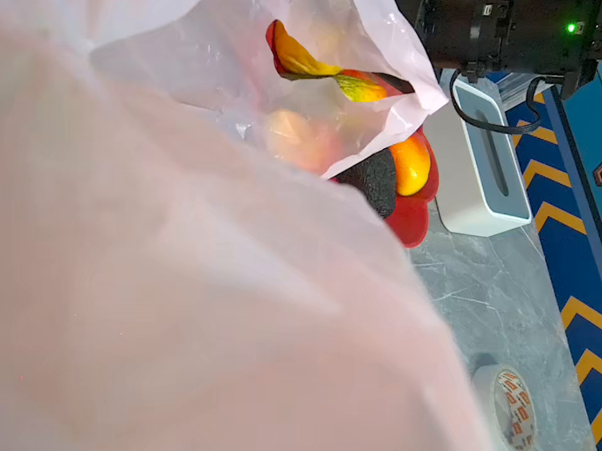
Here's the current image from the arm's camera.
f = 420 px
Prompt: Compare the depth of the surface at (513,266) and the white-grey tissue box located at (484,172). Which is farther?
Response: The surface at (513,266), by depth.

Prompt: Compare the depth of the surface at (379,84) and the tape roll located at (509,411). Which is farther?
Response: The tape roll located at (509,411), by depth.

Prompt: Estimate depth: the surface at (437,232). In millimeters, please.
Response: Around 539 millimeters.

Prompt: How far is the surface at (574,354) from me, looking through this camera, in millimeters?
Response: The depth is 729 millimeters.

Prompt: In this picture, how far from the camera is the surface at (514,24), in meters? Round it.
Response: Roughly 0.30 meters from the viewpoint.

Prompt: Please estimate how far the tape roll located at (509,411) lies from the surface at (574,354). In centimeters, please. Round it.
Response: About 30 centimeters, straight-line.

